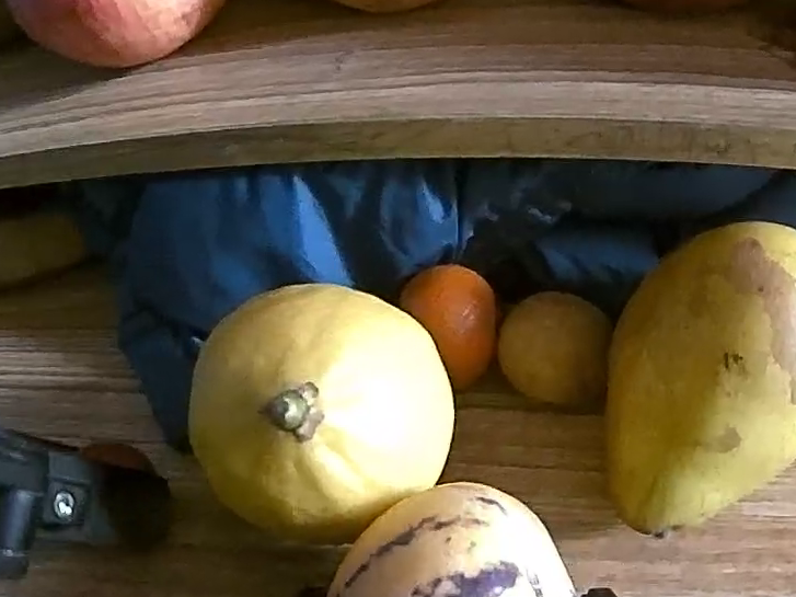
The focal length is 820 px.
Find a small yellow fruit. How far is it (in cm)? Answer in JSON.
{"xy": [555, 347], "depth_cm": 19.0}
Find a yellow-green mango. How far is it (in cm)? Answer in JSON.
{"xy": [723, 369], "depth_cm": 15.2}
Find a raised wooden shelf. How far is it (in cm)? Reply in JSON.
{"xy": [504, 106], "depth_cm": 17.0}
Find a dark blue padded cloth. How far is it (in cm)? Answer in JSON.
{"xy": [558, 227], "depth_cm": 20.0}
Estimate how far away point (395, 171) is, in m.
0.189
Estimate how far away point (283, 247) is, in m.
0.196
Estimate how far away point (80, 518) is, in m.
0.156
